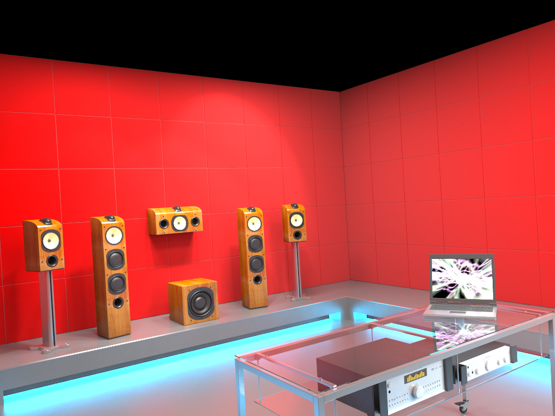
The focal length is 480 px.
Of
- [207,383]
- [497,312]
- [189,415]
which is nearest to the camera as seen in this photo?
[497,312]

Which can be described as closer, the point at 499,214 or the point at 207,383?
the point at 207,383

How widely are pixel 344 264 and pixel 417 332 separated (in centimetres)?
416

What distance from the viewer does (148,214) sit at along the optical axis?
4.83m

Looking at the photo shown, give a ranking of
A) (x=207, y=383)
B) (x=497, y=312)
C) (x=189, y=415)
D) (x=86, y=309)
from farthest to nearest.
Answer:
(x=86, y=309)
(x=207, y=383)
(x=189, y=415)
(x=497, y=312)

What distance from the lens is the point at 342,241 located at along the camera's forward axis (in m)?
6.33

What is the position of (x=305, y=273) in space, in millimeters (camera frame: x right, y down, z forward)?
(346, 817, 5965)

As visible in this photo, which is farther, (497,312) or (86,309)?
(86,309)

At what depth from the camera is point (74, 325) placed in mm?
4434

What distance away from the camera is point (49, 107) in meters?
4.36

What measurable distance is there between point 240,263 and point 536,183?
115 inches

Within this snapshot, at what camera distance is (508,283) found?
4573mm

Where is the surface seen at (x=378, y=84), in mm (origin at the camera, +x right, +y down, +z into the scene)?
(1214, -1489, 5803)

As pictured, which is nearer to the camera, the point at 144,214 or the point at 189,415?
the point at 189,415

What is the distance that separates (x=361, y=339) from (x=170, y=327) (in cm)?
263

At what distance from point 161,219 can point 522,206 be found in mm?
3399

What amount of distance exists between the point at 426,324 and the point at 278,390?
1.47 metres

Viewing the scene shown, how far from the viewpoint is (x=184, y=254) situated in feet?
16.6

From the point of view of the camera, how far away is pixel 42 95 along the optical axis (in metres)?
4.33

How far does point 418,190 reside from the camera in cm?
539

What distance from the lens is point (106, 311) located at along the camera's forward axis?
160 inches

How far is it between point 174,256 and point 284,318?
130 cm

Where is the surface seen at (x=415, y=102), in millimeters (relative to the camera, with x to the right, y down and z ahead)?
(1538, -1181, 5359)
